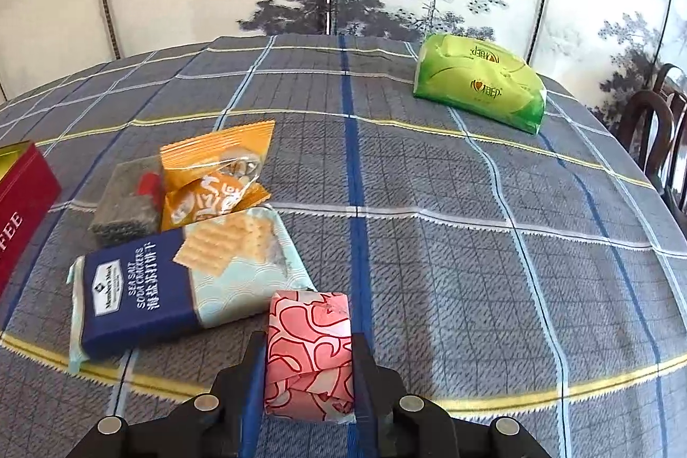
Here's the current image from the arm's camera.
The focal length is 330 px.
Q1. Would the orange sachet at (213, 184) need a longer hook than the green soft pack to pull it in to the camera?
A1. no

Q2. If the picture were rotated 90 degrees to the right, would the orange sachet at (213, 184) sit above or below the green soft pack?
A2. above

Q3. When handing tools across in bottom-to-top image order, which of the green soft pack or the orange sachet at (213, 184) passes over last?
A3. the green soft pack

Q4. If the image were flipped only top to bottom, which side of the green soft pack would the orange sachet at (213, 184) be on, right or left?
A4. left

